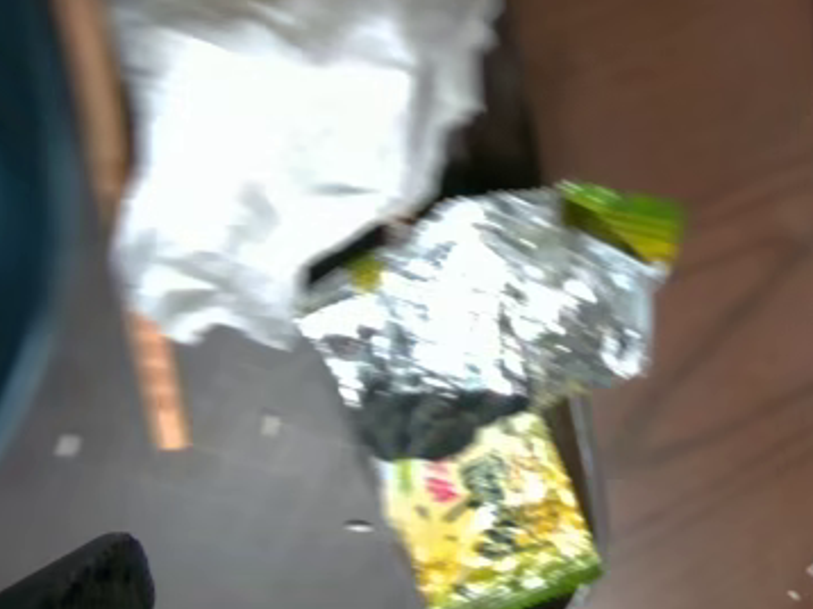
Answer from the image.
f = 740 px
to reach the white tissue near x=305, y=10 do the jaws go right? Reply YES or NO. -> NO.
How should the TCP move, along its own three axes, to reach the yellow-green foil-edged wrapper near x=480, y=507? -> Left by 2 mm, down by 79 mm, forward by 102 mm.
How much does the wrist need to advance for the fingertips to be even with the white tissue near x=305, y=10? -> 85 mm.
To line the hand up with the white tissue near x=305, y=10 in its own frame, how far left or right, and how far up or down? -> Left by 36 mm, up by 61 mm.
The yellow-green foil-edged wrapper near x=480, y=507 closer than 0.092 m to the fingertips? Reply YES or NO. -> NO.
